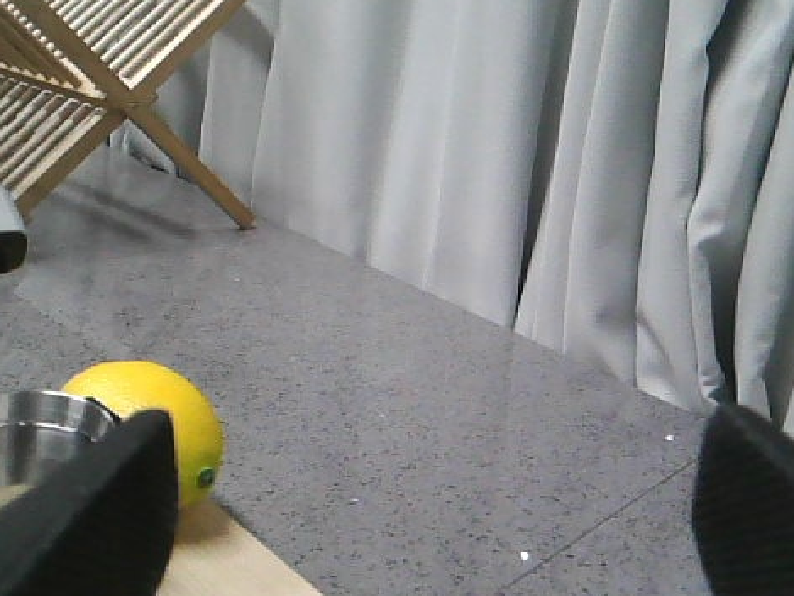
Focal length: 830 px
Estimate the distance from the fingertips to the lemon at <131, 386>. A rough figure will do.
Around 28 cm to the lemon at <131, 386>.

